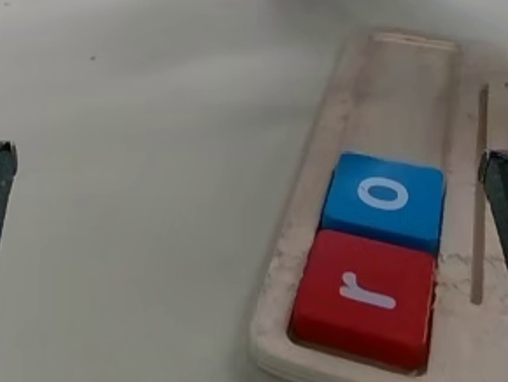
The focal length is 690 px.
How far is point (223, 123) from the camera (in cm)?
24.0
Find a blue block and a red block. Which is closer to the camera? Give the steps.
Blue block: at (382, 198), depth ≈ 19.0 cm
Red block: at (366, 291), depth ≈ 16.4 cm
Compare the depths: 16.4 < 19.0
Closer: red block
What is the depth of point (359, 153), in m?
0.216
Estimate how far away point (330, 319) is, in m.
0.158
